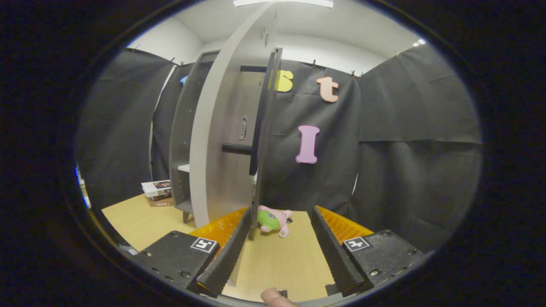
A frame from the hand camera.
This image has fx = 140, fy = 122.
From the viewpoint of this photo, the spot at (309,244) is 50.2 centimeters away.
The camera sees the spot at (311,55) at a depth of 93.2 centimeters.
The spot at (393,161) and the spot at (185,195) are 113.1 centimeters apart.
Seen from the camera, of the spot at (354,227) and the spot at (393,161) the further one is the spot at (393,161).
